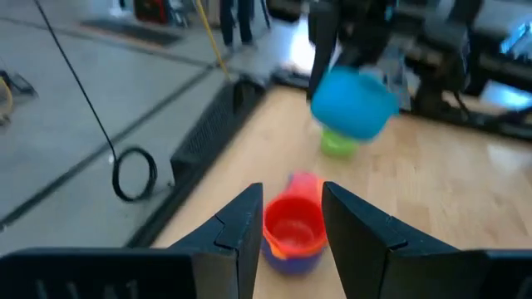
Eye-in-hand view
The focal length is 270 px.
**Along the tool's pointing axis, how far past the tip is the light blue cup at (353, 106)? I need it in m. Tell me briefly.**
0.118 metres along the approach axis.

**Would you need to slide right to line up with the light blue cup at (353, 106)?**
Yes

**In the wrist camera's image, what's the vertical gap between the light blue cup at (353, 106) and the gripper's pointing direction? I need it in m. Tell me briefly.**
Should be 0.016 metres up.

